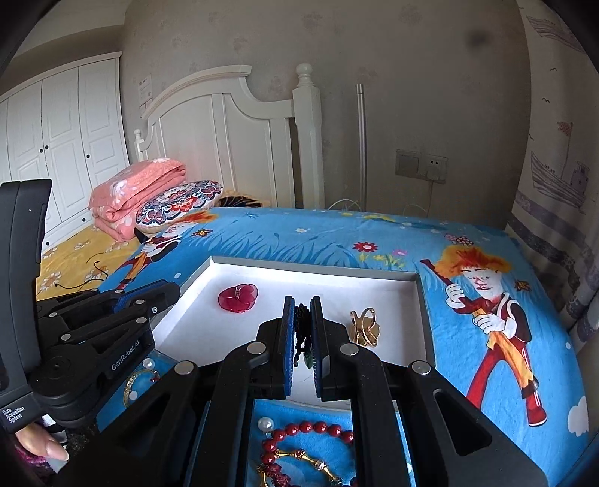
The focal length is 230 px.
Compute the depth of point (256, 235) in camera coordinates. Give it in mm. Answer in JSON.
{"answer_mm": 441}
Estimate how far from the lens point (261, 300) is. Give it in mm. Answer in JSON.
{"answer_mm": 284}
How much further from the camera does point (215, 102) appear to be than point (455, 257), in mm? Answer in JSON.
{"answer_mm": 526}
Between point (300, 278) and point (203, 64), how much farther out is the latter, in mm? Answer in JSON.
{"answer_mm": 533}
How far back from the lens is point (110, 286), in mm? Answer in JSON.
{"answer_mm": 329}
